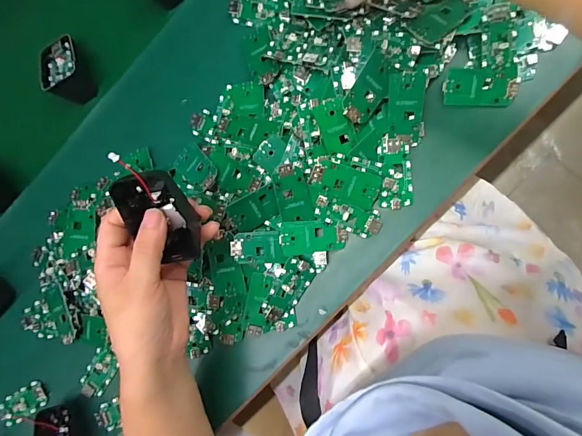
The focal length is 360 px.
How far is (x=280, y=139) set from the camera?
34.7cm

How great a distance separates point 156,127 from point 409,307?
0.33 metres

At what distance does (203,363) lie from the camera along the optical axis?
1.196 feet

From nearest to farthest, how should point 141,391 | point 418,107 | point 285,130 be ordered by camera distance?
1. point 141,391
2. point 418,107
3. point 285,130

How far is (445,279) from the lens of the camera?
0.38 meters

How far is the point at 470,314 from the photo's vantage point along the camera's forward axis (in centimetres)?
33.2

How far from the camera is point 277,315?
34.6 cm

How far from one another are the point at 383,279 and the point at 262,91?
0.24 meters

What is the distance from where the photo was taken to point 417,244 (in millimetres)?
416

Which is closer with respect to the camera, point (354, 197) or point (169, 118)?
point (354, 197)

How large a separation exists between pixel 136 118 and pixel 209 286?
203mm

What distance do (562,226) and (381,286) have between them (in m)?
0.89

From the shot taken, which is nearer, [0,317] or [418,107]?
[418,107]

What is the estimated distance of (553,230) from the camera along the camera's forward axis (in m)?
0.98

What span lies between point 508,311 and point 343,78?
27.2cm

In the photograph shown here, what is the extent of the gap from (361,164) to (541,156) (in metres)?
0.92

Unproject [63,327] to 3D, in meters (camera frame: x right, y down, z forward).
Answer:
(-0.240, 0.117, 0.389)

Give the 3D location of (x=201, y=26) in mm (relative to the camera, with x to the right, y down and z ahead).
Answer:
(-95, -207, 408)

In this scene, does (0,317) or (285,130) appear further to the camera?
(0,317)

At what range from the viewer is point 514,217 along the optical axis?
0.45 m

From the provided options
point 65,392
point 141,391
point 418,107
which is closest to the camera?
point 141,391

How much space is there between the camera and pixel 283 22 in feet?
1.25

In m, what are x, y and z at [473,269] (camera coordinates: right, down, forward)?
(0.203, 0.057, 0.386)
